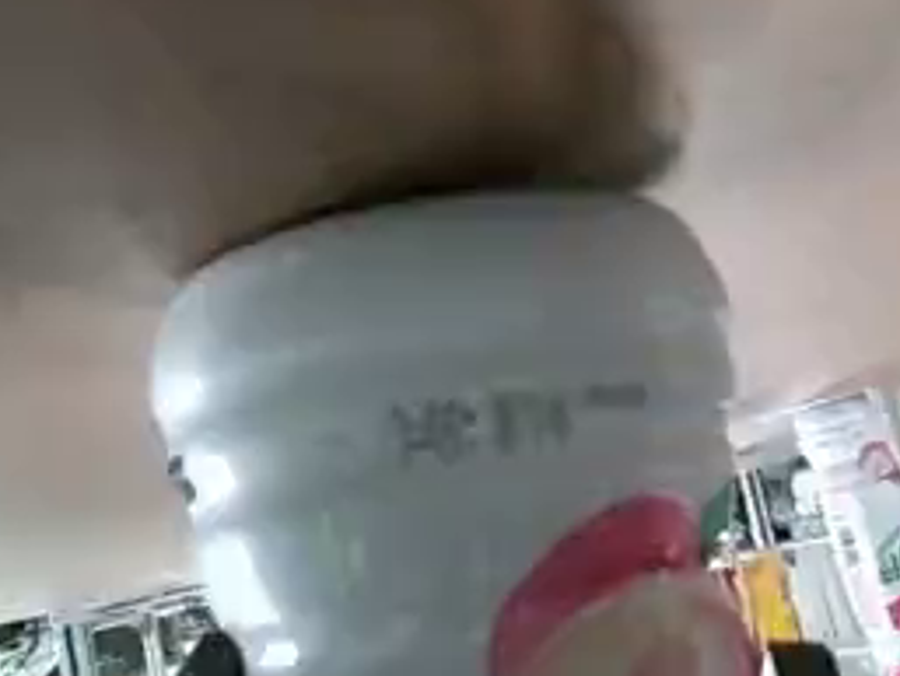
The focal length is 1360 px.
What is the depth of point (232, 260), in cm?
12.2
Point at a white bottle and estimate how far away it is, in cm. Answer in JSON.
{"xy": [435, 415], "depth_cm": 11.2}
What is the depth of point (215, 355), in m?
0.118
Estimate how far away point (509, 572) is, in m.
0.112
